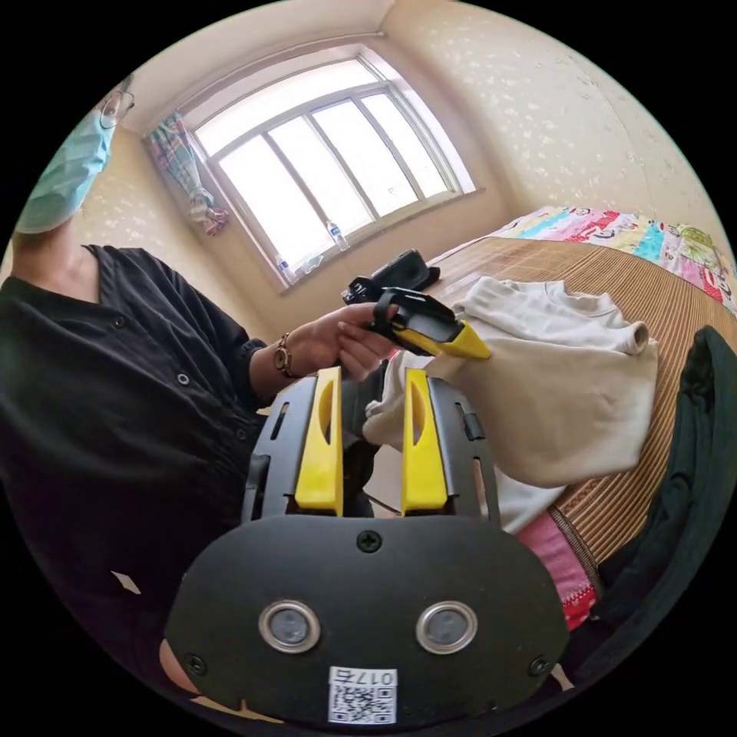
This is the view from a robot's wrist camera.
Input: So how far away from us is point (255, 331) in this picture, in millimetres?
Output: 1627 millimetres
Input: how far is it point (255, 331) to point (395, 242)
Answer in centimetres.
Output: 140.9 centimetres
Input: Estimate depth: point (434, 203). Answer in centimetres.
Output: 151.2 centimetres
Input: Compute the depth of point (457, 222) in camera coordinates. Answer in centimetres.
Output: 156.8 centimetres
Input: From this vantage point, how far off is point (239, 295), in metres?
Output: 1.596 metres
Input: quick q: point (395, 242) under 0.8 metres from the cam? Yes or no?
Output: no
